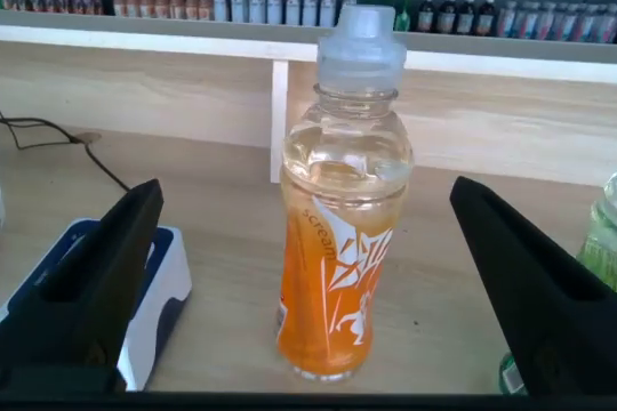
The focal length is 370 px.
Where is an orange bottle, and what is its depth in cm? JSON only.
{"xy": [347, 152], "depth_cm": 17.2}
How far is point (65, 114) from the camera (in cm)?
58.8
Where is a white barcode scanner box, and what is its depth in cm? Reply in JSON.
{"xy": [167, 281], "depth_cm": 27.0}
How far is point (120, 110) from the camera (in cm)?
55.1
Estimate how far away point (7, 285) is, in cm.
32.5
